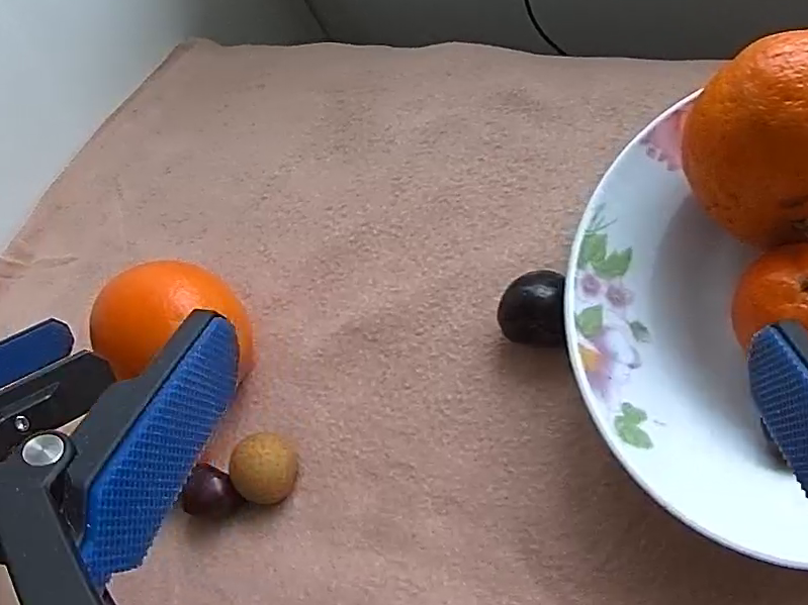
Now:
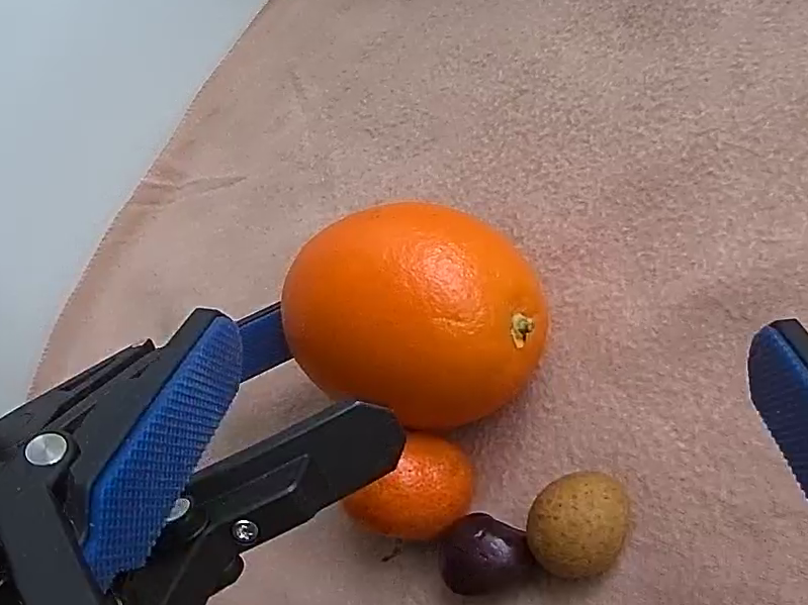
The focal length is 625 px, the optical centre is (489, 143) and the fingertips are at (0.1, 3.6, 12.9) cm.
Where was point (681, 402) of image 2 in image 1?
[333, 393]
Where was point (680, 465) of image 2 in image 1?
[330, 433]
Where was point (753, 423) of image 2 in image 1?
[379, 406]
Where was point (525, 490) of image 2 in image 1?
[230, 447]
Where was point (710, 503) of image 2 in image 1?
[348, 458]
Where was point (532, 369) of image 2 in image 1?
[246, 376]
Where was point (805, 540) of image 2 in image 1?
[408, 483]
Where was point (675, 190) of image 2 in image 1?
[343, 261]
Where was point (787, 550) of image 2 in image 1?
[397, 490]
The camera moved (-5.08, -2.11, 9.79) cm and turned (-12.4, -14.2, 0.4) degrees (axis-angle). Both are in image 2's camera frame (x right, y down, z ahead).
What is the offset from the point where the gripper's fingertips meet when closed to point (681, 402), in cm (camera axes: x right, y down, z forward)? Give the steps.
Same point in image 1: (333, 393)
Lens distortion: too large to triangulate
Depth by eye ≈ 14.6 cm
Right of the camera ≈ 5.0 cm
Down from the camera ≈ 6.7 cm
From the fingertips = (right, down, depth) − fingertips = (5.0, 6.7, 14.6) − (0.1, 3.6, 12.9) = (4.9, 3.1, 1.7) cm
Between the fingers? no
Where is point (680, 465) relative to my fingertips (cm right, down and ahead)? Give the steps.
Same point in image 1: (330, 433)
Lens distortion: large, but it mostly cancels out here
Corrected for the turn = (330, 433) rotated by (12.4, 14.2, -0.4) degrees = (495, 276)
Shift in y = 276 − 465 = -189 px
Pixels from centre = 276 − 143 = 133 px
Depth = (focal length × move down − pixels from centre × move ahead) / shift = (625 × (-2.11) − 133 × 9.79) / (-189) = (-1318.75 − 1302.07) / (-189) = -2620.82 / (-189) = 13.9 cm
Right of the camera ≈ 4.9 cm
Down from the camera ≈ 8.2 cm
From the fingertips = (right, down, depth) − fingertips = (4.9, 8.2, 13.9) − (0.1, 3.6, 12.9) = (4.8, 4.6, 1.0) cm
Between the fingers? no
